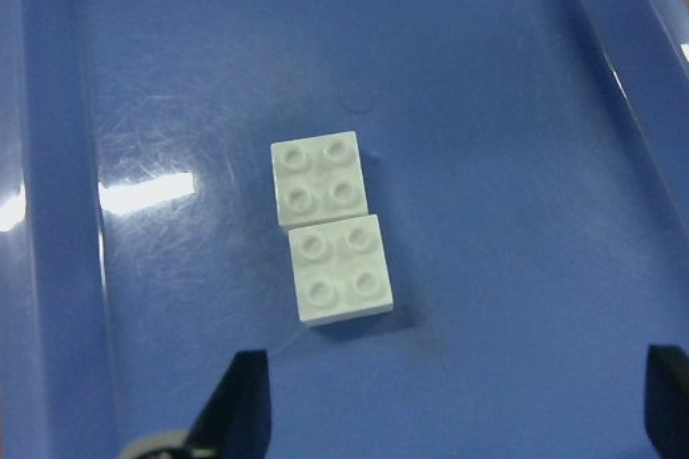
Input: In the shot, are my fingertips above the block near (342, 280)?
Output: No.
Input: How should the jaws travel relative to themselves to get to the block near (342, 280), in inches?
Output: Shift 1.4 inches to the left, 0.1 inches up and 2.1 inches forward.
